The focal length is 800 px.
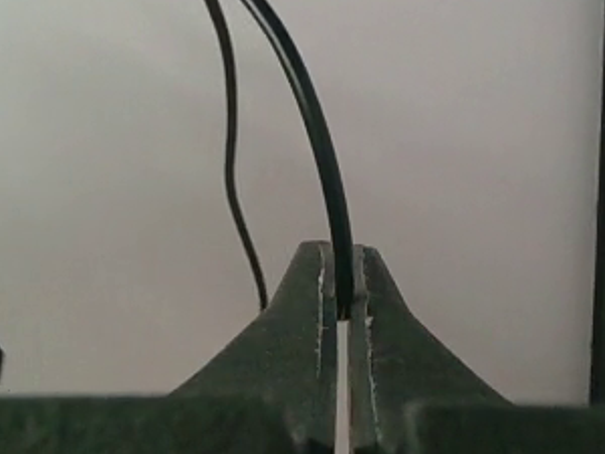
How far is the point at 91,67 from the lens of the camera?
0.59 metres

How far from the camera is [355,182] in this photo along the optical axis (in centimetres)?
65.7

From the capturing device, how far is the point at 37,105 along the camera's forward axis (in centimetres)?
59.1

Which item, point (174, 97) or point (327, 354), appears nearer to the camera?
point (327, 354)

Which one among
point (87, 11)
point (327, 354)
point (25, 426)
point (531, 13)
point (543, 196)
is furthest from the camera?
point (543, 196)

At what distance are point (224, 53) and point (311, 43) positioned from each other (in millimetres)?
67

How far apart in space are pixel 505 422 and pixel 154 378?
680 millimetres

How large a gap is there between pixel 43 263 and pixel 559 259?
0.45m

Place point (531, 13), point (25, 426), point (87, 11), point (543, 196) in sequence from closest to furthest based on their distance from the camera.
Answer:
1. point (25, 426)
2. point (87, 11)
3. point (531, 13)
4. point (543, 196)

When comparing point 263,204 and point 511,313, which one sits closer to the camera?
point 263,204

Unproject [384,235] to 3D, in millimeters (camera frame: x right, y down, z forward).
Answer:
(71, 6, 680)

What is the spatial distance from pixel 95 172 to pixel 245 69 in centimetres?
13.8

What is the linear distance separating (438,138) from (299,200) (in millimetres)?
127

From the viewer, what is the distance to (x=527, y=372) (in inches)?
29.84

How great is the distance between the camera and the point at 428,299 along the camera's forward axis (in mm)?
710

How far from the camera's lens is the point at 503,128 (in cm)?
66.4

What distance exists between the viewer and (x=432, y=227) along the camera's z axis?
68.5cm

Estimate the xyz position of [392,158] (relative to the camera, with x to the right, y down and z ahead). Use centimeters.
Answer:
(7.5, -5.7, 65.5)

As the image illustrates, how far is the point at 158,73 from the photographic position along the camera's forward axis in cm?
59.7

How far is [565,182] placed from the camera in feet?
2.28

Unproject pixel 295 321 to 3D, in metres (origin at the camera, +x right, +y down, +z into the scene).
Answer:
(-0.001, 0.012, 0.103)

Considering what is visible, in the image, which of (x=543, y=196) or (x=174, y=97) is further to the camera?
(x=543, y=196)

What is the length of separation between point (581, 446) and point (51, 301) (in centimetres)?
65.2
